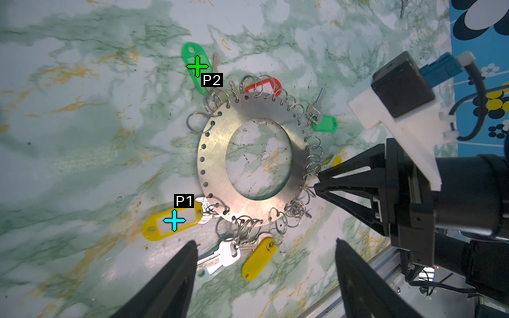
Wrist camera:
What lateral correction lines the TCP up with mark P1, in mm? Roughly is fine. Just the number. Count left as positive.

81

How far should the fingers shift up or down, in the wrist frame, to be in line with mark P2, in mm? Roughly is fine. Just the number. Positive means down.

-77

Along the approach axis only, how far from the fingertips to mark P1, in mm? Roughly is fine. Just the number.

54

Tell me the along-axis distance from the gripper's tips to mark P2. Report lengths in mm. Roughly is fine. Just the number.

123

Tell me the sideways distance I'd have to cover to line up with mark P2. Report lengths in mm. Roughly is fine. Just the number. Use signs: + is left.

63

